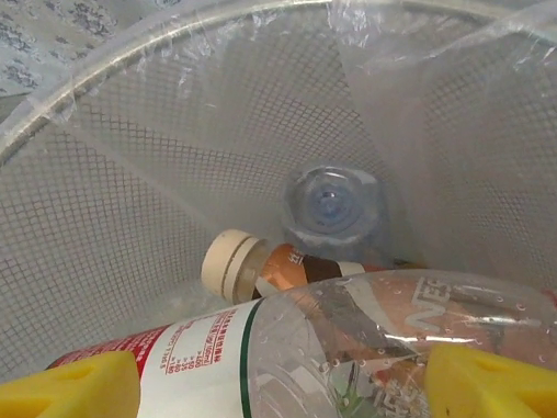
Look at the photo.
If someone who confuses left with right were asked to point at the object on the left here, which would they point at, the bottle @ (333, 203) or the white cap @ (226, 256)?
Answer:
the bottle
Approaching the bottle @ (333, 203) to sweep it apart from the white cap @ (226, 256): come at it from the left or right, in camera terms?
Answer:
left
